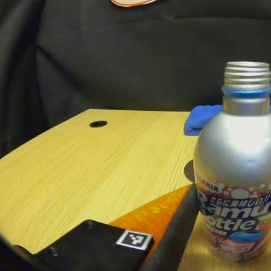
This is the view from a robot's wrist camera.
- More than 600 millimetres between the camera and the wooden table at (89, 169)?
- No.
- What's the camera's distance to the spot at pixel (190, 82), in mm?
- About 517 millimetres from the camera.
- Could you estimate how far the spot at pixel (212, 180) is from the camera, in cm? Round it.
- Around 10 centimetres.
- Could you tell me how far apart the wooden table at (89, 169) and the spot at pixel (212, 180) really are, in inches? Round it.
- About 11 inches.
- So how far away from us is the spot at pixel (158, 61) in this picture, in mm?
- It's about 518 millimetres away.
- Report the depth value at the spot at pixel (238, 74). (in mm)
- Approximately 79 millimetres.
